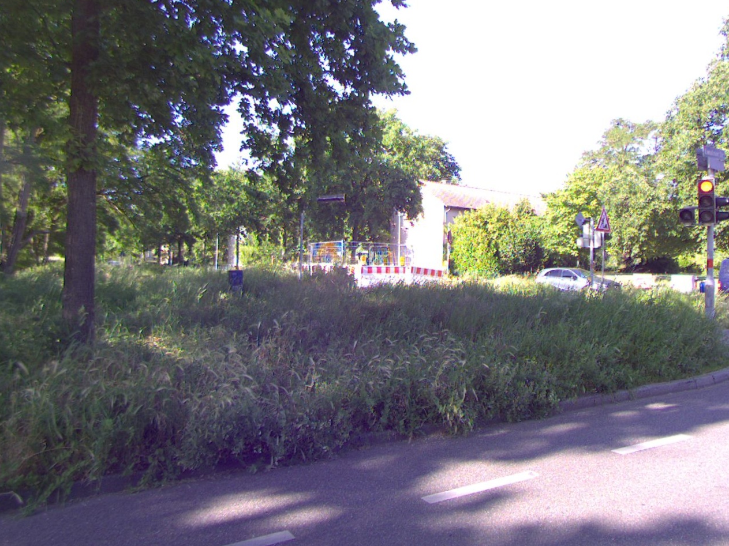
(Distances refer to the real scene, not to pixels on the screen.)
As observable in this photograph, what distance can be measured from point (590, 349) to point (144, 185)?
2959 centimetres

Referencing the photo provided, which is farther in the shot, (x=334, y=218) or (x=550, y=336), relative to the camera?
(x=334, y=218)

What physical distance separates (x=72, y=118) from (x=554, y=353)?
5593 millimetres

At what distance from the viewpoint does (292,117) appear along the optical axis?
7.16 metres

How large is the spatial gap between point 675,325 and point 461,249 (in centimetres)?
4005

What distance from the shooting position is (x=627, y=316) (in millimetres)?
7744

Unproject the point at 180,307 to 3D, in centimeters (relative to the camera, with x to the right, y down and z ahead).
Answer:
(-267, 48, 834)

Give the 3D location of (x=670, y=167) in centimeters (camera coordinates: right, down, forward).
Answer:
(1736, -577, 3158)

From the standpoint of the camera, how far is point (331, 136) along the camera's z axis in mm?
7513

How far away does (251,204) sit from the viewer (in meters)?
39.2

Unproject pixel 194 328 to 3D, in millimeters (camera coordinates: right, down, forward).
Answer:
(-2246, 703, 7602)

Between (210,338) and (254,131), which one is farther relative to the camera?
(254,131)

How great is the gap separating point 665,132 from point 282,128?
115ft

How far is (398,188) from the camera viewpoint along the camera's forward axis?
104ft

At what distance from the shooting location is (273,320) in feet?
22.9

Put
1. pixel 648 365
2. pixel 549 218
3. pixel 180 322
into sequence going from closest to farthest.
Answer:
pixel 648 365
pixel 180 322
pixel 549 218

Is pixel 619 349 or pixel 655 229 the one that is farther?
pixel 655 229

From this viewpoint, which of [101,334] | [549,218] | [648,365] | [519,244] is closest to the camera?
[101,334]

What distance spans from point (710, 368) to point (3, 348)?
28.3 feet

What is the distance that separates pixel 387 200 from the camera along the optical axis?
31.1 m

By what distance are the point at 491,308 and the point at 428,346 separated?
2879 millimetres

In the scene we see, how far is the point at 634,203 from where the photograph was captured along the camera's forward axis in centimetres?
3287

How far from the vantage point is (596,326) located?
751 cm
